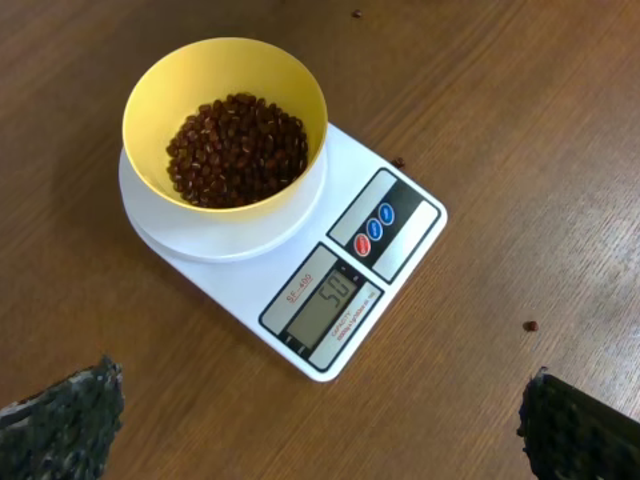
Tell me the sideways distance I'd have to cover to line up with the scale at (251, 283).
Left: 50 mm.

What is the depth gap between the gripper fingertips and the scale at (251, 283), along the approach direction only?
172 mm.

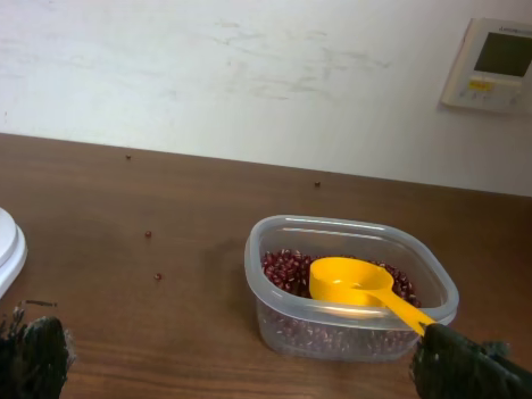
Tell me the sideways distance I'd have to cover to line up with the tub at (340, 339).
Right: 69 mm.

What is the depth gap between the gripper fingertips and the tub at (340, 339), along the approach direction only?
134 mm.

